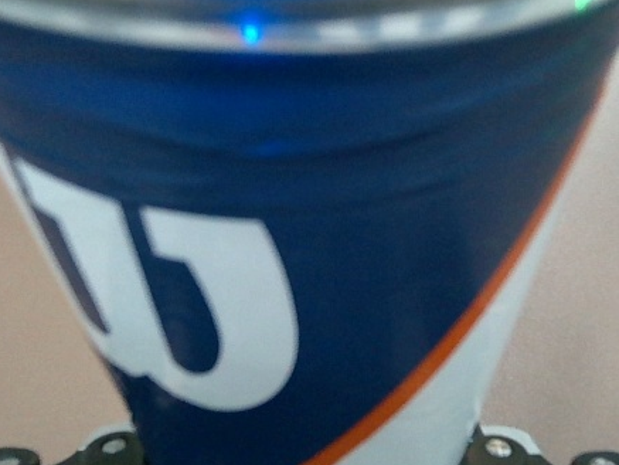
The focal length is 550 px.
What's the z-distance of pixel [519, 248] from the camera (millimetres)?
around 159 mm

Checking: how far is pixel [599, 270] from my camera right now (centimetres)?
around 28.9 cm

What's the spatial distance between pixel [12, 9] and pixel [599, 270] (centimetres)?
around 29.8 cm

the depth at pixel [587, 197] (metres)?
around 0.330 m

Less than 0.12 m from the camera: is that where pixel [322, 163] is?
yes

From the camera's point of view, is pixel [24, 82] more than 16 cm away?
no

